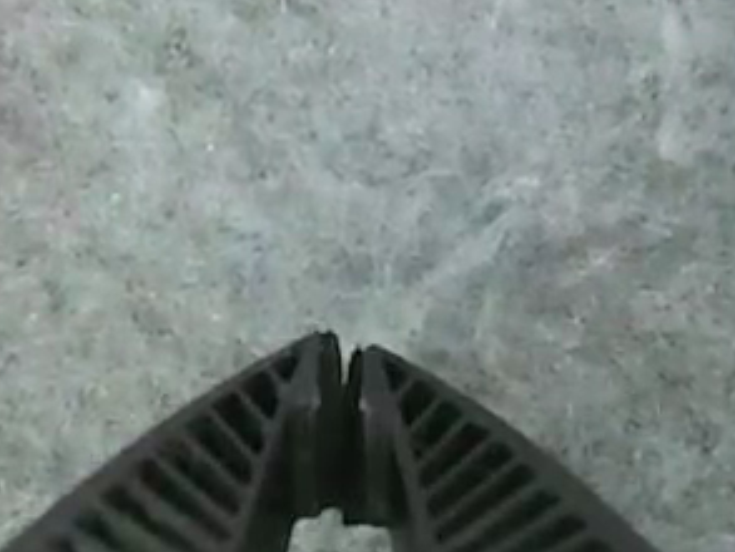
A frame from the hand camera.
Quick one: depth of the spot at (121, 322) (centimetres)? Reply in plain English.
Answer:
The distance from the camera to the spot at (121, 322) is 16.5 cm.
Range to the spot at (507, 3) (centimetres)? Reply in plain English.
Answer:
The camera sees the spot at (507, 3) at a depth of 17.7 cm.
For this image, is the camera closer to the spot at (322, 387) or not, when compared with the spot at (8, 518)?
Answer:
Yep
